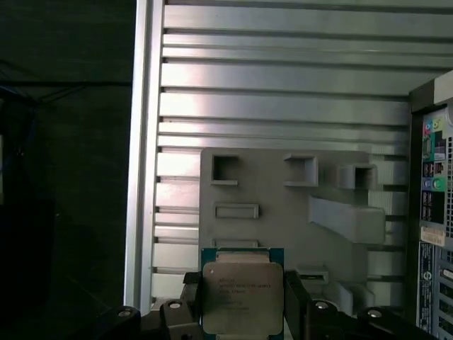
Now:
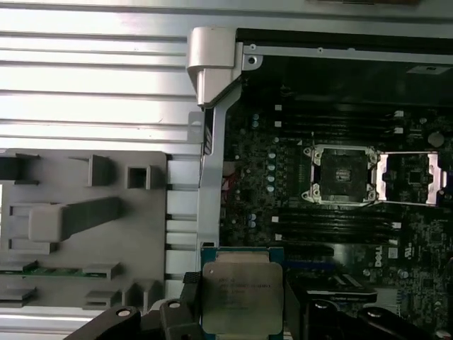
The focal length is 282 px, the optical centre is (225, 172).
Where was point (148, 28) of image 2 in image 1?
[350, 28]
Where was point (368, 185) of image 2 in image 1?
out of view
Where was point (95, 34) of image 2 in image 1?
[295, 32]
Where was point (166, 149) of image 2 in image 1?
[368, 151]
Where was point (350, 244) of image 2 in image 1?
out of view
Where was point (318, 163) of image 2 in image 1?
out of view
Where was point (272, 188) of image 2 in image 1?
out of view
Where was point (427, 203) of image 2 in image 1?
out of view
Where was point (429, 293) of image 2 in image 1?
out of view
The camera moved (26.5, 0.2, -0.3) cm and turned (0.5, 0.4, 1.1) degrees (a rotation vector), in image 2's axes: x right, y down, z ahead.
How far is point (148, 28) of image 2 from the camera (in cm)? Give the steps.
Match in image 1: (350, 28)
Lens distortion: small
Without the rotation = (350, 28) rotated by (-0.5, -0.4, -1.1) degrees = (344, 29)
Shift in x = 344 - 148 = 196 px
Pixels from centre = 344 - 225 = 119 px
Depth = (focal length × move right - pixels from centre × move ahead) / shift = (282 × 26.5 - 119 × (-0.3)) / 196 = (7473 - (-35.7)) / 196 = 7508.7 / 196 = 38.3 cm
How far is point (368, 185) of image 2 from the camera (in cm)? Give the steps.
Match in image 1: out of view, so can't triangulate
Depth by eye ≈ 35.0 cm
